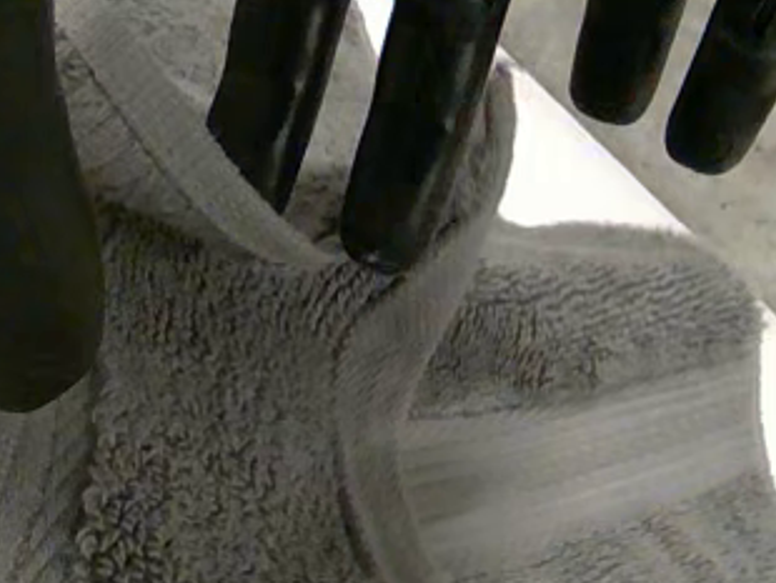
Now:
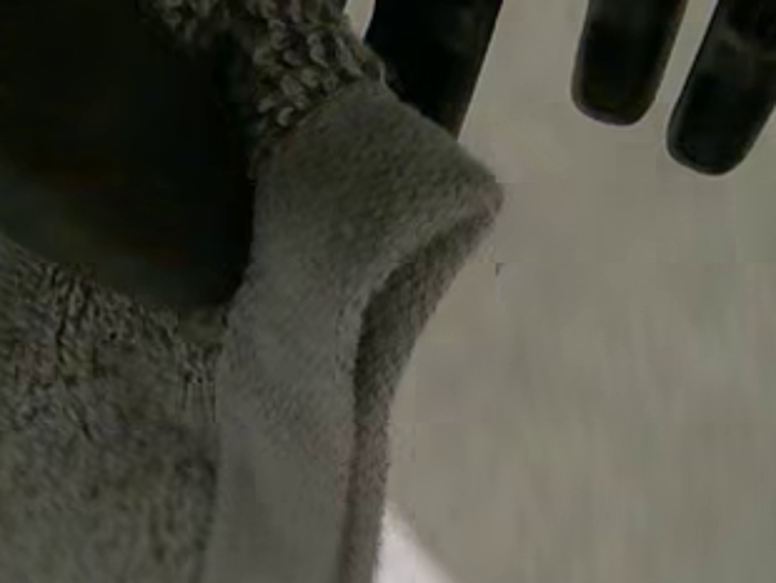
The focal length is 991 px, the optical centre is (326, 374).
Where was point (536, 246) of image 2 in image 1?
out of view
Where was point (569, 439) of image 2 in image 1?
out of view
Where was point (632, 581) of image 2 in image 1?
out of view
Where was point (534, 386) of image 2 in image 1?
out of view
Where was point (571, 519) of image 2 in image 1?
out of view
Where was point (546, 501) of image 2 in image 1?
out of view
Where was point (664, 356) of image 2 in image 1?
out of view
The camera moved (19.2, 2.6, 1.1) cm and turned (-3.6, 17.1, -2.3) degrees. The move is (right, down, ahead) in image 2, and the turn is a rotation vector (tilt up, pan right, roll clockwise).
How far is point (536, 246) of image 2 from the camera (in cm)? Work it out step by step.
Same point in image 1: out of view, so can't triangulate
Depth ≈ 56.4 cm
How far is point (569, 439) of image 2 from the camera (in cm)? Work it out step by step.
Same point in image 1: out of view, so can't triangulate
Depth ≈ 57.8 cm
